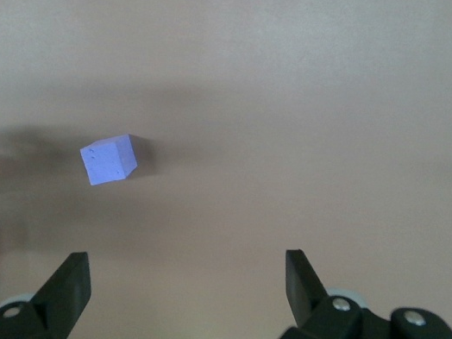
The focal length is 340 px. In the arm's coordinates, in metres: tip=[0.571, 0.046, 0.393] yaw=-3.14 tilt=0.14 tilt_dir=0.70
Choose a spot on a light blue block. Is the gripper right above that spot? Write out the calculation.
Light blue block: pixel (109, 160)
Going straight down, the gripper lands at: (228, 119)
Gap right in the picture ≈ -0.178 m
Gap up in the picture ≈ -0.053 m
Picture right, in the arm's axes = (cos(yaw), sin(yaw)) = (cos(-3.14), sin(-3.14)) = (-1.000, -0.002)
Picture up, in the arm's axes = (-sin(yaw), cos(yaw)) = (0.002, -1.000)
Move = gap right · picture right + gap up · picture up = -0.178 · (-1.000, -0.002) + (-0.053) · (0.002, -1.000) = (0.178, 0.053) m
Target = tip + move = (0.571, 0.046) + (0.178, 0.053) = (0.749, 0.099) m
Length of the move = √(0.178² + 0.053²) = 0.186 m
Lined up (within 0.02 m)? 0.186 ≥ 0.02, so no
